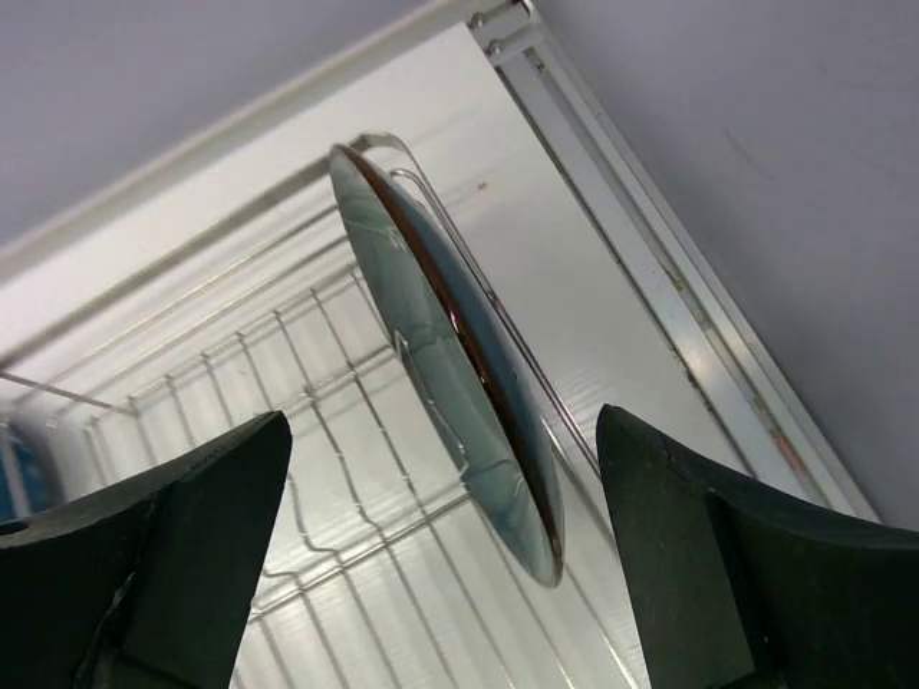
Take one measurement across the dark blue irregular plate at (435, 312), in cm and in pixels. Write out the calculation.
Actual span ≈ 16.0 cm
Edges: (355, 152), (562, 565)
Span in the image = √((562 - 355)² + (565 - 152)²) = 462 px
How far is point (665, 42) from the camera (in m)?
0.31
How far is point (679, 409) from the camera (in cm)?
35.6
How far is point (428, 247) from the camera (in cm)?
16.9
